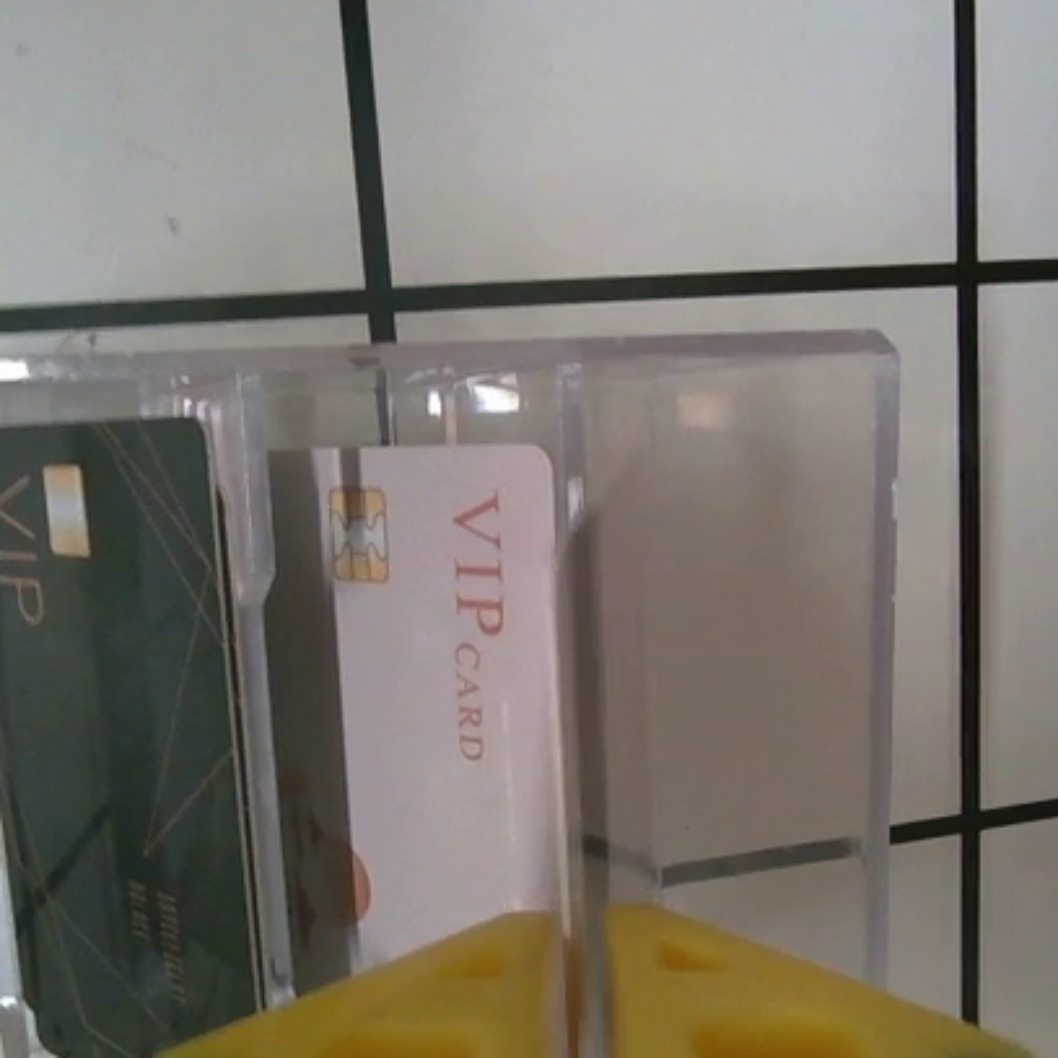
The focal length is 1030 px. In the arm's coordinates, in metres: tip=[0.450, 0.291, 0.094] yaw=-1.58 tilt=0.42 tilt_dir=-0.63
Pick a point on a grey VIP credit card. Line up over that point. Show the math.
Grey VIP credit card: pixel (94, 519)
Where the gripper would land: (524, 862)
Error right in the picture ≈ -0.046 m
Error up in the picture ≈ 0.040 m
Picture right, in the arm's axes = (cos(yaw), sin(yaw)) = (cos(-1.58), sin(-1.58)) = (-0.009, -1.000)
Picture up, in the arm's axes = (-sin(yaw), cos(yaw)) = (1.000, -0.009)
Move = error right × picture right + error up × picture up = -0.046 × (-0.009, -1.000) + 0.040 × (1.000, -0.009) = (0.040, 0.046) m
Target = tip + move = (0.450, 0.291) + (0.040, 0.046) = (0.490, 0.337) m
Distance to move = √(0.040² + 0.046²) = 0.061 m
Lined up already (within 0.02 m)? 0.061 ≥ 0.02, so no
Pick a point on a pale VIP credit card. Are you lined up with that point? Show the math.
Pale VIP credit card: pixel (416, 571)
Where the gripper would land: (524, 862)
Error right in the picture ≈ -0.010 m
Error up in the picture ≈ 0.033 m
Picture right, in the arm's axes = (cos(yaw), sin(yaw)) = (cos(-1.58), sin(-1.58)) = (-0.009, -1.000)
Picture up, in the arm's axes = (-sin(yaw), cos(yaw)) = (1.000, -0.009)
Move = error right × picture right + error up × picture up = -0.010 × (-0.009, -1.000) + 0.033 × (1.000, -0.009) = (0.033, 0.010) m
Target = tip + move = (0.450, 0.291) + (0.033, 0.010) = (0.483, 0.301) m
Distance to move = √(0.033² + 0.010²) = 0.034 m
Lined up (within 0.02 m)? 0.034 ≥ 0.02, so no
